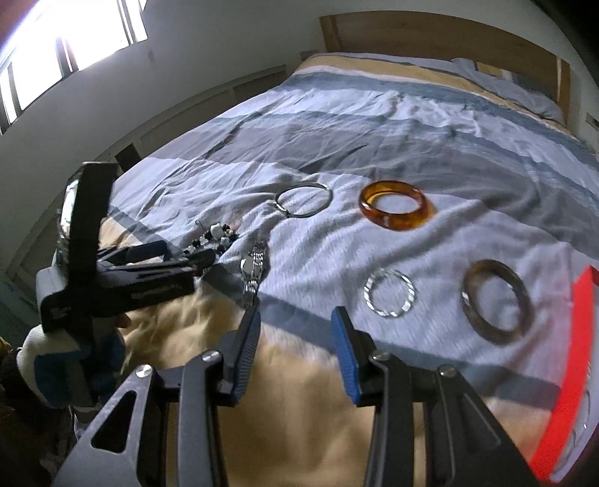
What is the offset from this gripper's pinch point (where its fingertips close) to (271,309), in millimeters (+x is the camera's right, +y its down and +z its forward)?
(-21, 11, 53)

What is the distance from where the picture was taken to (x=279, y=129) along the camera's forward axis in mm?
433

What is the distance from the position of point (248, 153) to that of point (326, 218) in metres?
0.237

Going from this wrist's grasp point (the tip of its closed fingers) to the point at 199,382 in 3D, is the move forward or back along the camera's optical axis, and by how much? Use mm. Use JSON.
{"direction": "back", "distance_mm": 70}

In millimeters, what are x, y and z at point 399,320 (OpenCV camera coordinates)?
(75, 50, 149)

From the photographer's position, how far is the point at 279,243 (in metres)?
0.226

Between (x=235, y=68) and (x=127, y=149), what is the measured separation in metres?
0.934

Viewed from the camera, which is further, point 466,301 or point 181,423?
point 466,301

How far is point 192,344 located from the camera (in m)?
0.165

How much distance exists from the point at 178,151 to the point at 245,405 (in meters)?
0.600

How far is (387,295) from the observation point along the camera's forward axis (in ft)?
0.539

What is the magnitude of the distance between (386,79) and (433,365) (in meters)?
1.116

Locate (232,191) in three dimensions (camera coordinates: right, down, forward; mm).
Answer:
(-90, -85, 306)

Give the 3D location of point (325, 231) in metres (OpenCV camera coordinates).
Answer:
(0.028, -0.019, 0.221)

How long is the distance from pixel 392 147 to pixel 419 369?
1.089ft

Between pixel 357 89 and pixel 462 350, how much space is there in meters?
0.830

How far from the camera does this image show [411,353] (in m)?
0.131

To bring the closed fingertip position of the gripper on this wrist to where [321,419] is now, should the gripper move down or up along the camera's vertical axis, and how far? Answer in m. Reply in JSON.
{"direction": "down", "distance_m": 0.067}

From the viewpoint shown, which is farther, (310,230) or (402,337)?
(310,230)

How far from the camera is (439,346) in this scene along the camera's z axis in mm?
126

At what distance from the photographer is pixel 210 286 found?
199mm

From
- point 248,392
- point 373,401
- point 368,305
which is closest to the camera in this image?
point 373,401

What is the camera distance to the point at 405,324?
146 mm

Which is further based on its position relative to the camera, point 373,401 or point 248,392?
point 248,392

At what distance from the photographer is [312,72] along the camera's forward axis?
943mm

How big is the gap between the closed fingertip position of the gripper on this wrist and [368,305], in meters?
0.064

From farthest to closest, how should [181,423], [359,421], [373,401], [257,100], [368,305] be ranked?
1. [257,100]
2. [368,305]
3. [359,421]
4. [373,401]
5. [181,423]
